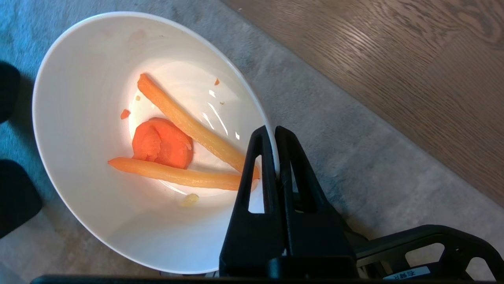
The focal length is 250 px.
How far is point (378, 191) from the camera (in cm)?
73.5
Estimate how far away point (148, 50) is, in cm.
13.0
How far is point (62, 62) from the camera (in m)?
0.119
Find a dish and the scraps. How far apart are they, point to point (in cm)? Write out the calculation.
Dish: at (91, 99), depth ≈ 13.7 cm
Scraps: at (161, 144), depth ≈ 15.0 cm
Difference in the image plane ≈ 4.2 cm
Depth difference = 15.0 - 13.7 = 1.3 cm
Distance = √(difference in the image plane² + depth difference²) = √(4.2² + 1.3²) = 4.4 cm
